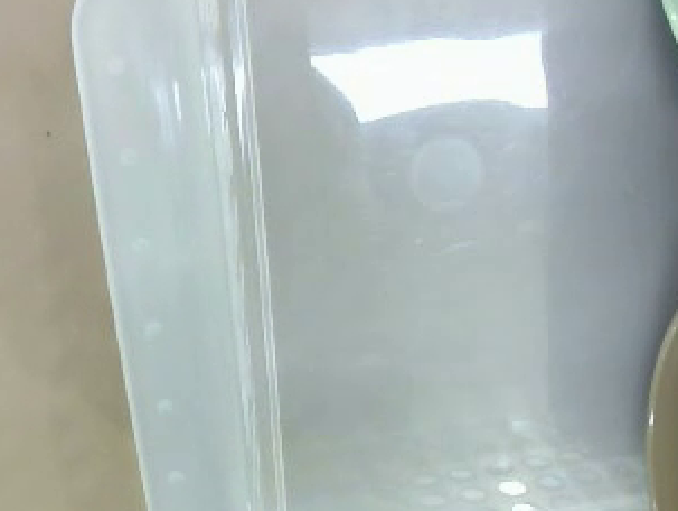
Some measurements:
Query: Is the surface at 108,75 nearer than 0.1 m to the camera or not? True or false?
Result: true
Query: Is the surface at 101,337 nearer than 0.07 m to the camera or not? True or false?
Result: false
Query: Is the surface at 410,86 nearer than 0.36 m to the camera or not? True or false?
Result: true
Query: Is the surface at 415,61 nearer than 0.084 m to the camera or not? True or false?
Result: false
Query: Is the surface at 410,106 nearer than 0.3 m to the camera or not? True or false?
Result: true
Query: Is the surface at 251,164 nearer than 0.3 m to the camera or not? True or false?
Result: true
